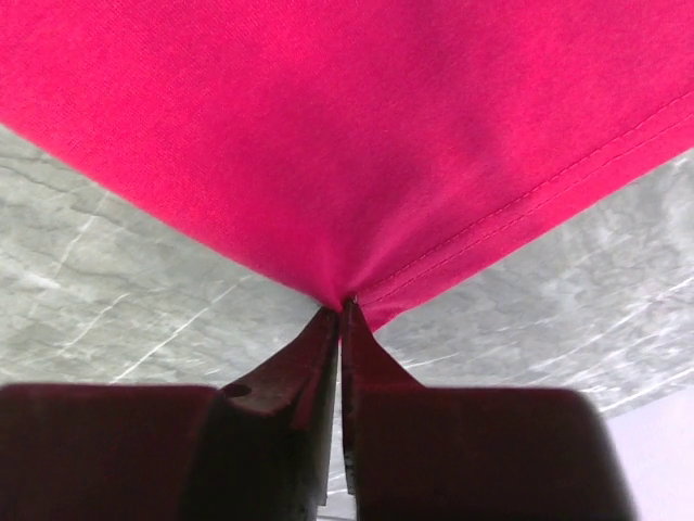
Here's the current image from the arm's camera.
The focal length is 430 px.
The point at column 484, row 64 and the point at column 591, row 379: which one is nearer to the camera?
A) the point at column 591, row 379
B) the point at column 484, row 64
B)
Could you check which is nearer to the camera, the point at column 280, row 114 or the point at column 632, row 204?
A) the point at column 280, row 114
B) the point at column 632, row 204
A)
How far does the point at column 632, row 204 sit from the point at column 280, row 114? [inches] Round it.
5 in
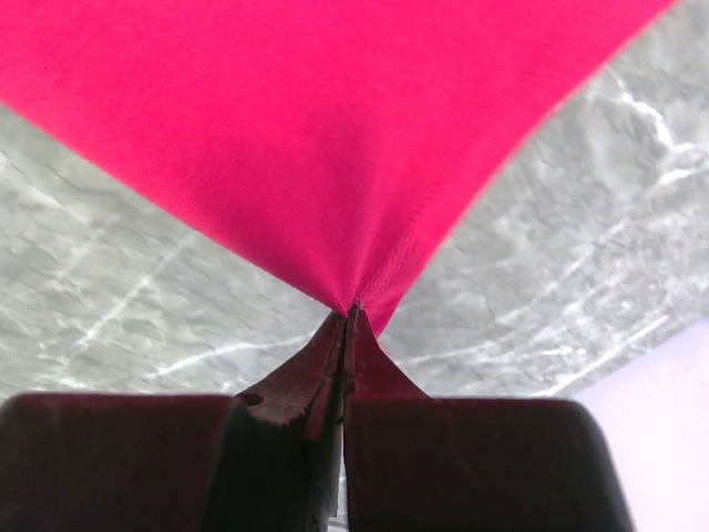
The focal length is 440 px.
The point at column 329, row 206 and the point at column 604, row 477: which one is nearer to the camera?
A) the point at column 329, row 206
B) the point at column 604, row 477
B)
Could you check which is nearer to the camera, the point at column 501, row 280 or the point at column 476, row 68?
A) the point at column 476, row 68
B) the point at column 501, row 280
A)
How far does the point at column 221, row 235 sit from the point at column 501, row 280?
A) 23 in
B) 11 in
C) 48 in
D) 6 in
D)
